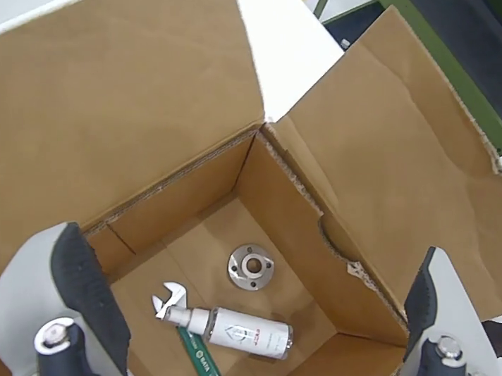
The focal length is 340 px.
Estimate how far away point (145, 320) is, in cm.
31.7
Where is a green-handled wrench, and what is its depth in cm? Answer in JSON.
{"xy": [206, 371], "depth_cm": 30.8}
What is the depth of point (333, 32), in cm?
116.3
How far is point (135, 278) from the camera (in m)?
0.322
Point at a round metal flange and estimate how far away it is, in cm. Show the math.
Position in the image: (251, 268)
Endpoints: (234, 251), (266, 284)
Size in the image = sqrt((266 - 234)**2 + (284 - 251)**2) = 46 px
Physical size ~ 4.7 cm
Depth = focal length * physical size / size in the image = 340 * 4.7 / 46 = 34.7 cm
